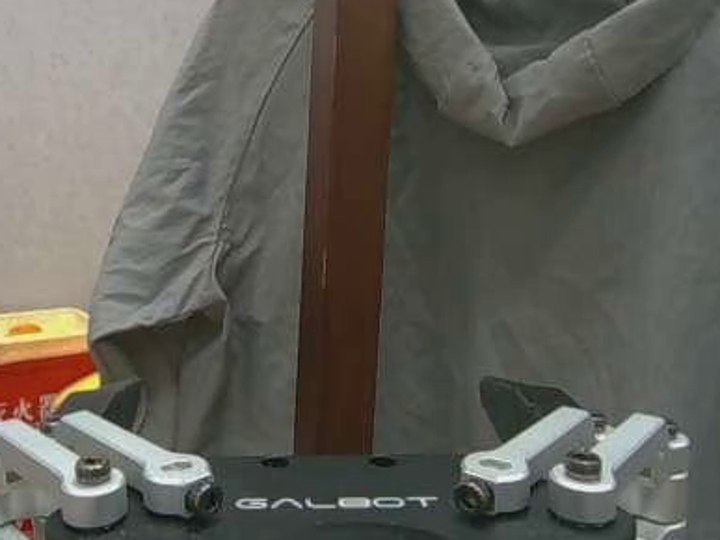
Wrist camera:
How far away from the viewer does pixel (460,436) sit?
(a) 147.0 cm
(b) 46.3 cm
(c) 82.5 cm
(b) 46.3 cm
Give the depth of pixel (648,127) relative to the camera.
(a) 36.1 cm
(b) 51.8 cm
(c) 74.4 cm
(a) 36.1 cm
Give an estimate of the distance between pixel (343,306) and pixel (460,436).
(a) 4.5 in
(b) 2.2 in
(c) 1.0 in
(a) 4.5 in
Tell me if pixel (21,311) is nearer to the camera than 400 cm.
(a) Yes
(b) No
(a) Yes
